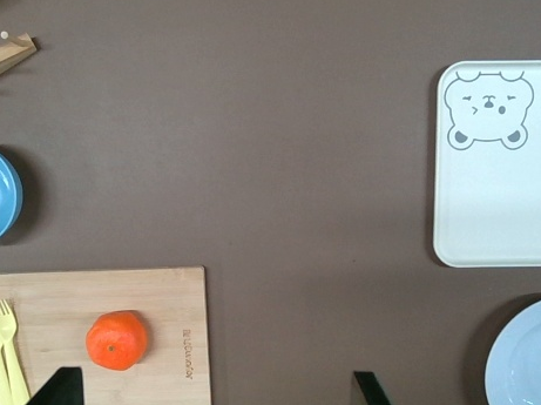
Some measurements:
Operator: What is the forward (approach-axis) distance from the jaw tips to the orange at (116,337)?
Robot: 0.383 metres.
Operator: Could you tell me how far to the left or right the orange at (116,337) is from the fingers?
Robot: Left 0.149 metres.
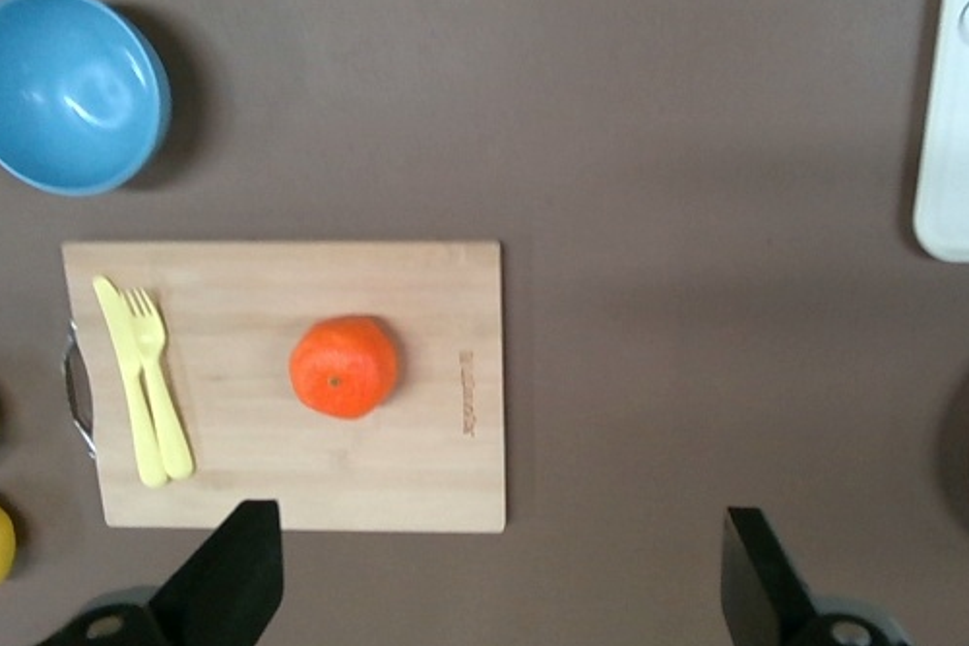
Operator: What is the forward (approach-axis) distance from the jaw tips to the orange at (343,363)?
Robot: 0.352 metres.
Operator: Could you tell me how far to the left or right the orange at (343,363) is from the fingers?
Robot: Left 0.133 metres.
